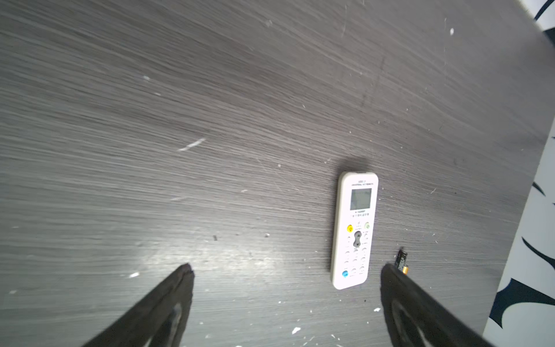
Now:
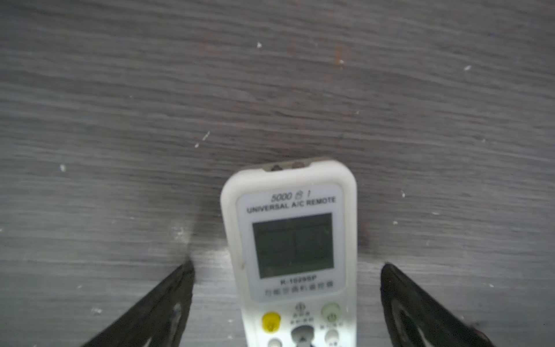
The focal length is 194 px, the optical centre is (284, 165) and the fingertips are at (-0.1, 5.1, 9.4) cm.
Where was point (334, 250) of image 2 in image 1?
[370, 201]
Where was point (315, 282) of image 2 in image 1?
[364, 213]
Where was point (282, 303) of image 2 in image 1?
[354, 220]
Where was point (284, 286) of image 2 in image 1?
[355, 214]
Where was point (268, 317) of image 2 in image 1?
[349, 226]
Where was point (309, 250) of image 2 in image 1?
[364, 201]
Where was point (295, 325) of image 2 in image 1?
[356, 230]
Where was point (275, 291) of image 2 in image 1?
[353, 215]
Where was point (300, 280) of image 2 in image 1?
[360, 212]
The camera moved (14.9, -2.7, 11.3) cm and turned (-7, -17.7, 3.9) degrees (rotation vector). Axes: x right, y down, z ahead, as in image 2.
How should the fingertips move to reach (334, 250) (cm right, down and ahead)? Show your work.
Same point in image 1: (370, 201)
Lens distortion: small
Corrected for the turn = (370, 201) rotated by (7, 17.7, -3.9) degrees = (456, 173)
Shift in x = 456 - 334 = 122 px
Pixels from centre = 456 - 284 = 172 px
Depth = (focal length * move right - pixels from centre * move ahead) / shift = (194 * 14.9 - 172 * 11.3) / 122 = (2890.6 - 1943.6) / 122 = 947 / 122 = 7.8 cm
Right of the camera ~ 2.0 cm
Down from the camera ~ 3.2 cm
From the fingertips = (right, down, depth) - fingertips = (2.0, 3.2, 7.8) - (-0.1, 5.1, 9.4) = (2.1, -1.9, -1.6) cm
If I closed now, would that point be between the fingertips? no
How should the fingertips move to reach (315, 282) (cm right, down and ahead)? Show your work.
Same point in image 1: (364, 213)
Lens distortion: small
Corrected for the turn = (364, 213) rotated by (7, 17.7, -3.9) degrees = (447, 187)
Shift in x = 447 - 315 = 132 px
Pixels from centre = 447 - 284 = 163 px
Depth = (focal length * move right - pixels from centre * move ahead) / shift = (194 * 14.9 - 163 * 11.3) / 132 = (2890.6 - 1841.9) / 132 = 1048.7 / 132 = 7.9 cm
Right of the camera ~ 1.3 cm
Down from the camera ~ 4.5 cm
From the fingertips = (right, down, depth) - fingertips = (1.3, 4.5, 7.9) - (-0.1, 5.1, 9.4) = (1.4, -0.6, -1.5) cm
If I closed now, would that point be between the fingertips? maybe
